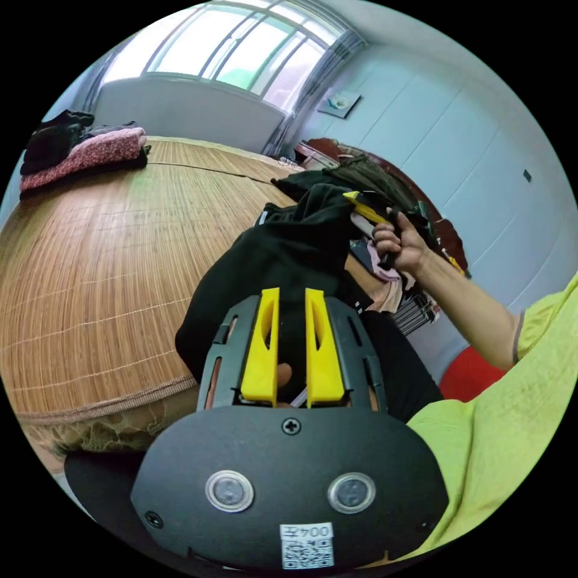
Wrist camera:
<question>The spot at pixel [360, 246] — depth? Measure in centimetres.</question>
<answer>76.8cm</answer>
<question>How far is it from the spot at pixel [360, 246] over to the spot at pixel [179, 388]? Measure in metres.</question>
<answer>0.847m</answer>
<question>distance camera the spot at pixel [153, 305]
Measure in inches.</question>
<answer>7.9in</answer>
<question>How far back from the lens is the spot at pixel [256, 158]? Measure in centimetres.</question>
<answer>124.0cm</answer>
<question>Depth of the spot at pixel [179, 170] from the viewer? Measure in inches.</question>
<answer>19.1in</answer>
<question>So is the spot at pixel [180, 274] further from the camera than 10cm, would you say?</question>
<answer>yes</answer>
